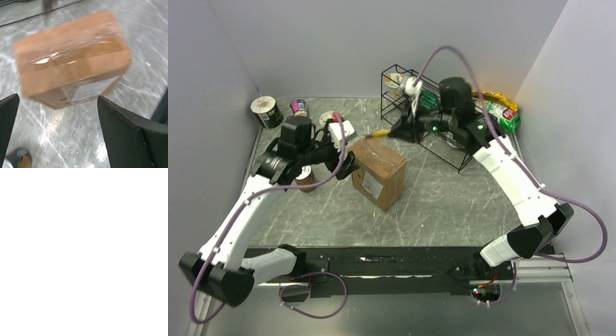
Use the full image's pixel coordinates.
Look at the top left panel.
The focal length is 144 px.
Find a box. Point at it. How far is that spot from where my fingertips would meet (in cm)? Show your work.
Where the fingertips would meet: pixel (57, 98), depth ≈ 14.9 cm
Box: pixel (71, 58), depth ≈ 21.3 cm
Ahead = object depth − fingertip depth = 21.3 − 14.9 = 6.4 cm
Right of the fingertips ≈ 1.8 cm
Down from the fingertips ≈ -5.1 cm
Total distance = √(ahead² + right² + down²) = √(6.4² + 1.8² + (-5.1)²) = 8.4 cm
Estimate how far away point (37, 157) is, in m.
0.394
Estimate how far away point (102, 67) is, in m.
0.204
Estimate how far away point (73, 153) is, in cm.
38.6
